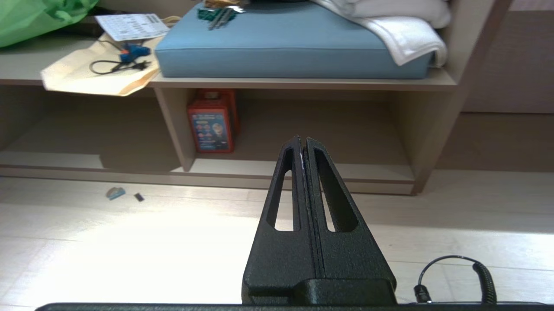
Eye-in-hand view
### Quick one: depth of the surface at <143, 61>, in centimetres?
83 centimetres

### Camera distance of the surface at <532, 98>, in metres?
1.24 metres

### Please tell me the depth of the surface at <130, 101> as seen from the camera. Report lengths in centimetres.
133 centimetres

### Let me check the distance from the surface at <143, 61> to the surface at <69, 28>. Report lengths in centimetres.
45 centimetres

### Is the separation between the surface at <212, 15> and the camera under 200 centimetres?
Yes

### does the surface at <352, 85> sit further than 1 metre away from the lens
No

